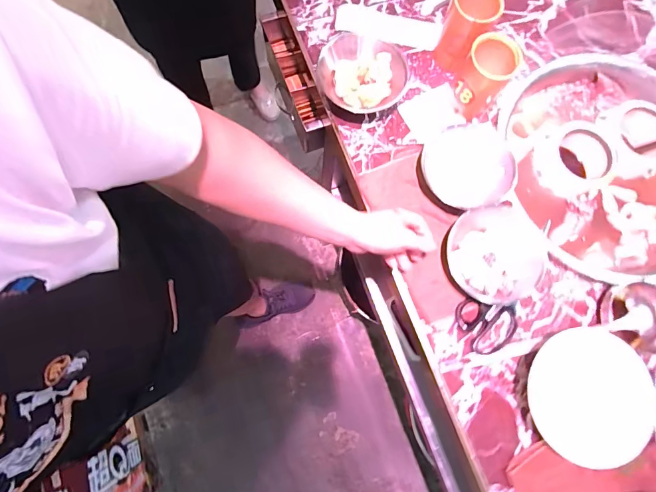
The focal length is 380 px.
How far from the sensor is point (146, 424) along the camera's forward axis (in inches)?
49.76

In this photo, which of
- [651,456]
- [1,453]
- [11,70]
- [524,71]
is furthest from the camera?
[524,71]

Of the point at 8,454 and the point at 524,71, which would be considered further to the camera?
the point at 524,71

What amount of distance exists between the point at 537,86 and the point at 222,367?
115.9cm

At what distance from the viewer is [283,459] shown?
127.3cm

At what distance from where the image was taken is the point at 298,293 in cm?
137.1

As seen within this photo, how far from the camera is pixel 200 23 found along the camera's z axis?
0.918m

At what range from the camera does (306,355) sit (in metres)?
1.343

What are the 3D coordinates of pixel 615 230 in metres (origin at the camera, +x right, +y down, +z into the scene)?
(0.531, -0.029, 0.690)

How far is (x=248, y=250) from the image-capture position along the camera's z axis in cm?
136.4

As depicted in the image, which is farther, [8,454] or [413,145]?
[413,145]

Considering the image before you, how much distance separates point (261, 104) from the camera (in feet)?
4.839

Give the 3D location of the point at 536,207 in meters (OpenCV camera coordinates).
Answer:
(0.390, -0.073, 0.703)

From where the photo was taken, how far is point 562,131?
0.690 meters

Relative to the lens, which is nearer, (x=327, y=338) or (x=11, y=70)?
(x=11, y=70)

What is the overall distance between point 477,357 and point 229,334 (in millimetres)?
894

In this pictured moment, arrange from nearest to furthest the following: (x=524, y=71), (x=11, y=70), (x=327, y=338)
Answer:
(x=11, y=70) < (x=524, y=71) < (x=327, y=338)

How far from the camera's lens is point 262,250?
137.1cm

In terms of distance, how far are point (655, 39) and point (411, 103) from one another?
20.97 inches

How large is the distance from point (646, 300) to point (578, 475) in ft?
0.932

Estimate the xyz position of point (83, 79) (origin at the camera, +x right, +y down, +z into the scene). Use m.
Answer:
(-0.130, -0.088, 0.208)

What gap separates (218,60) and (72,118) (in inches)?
59.28

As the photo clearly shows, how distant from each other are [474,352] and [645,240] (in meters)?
0.400
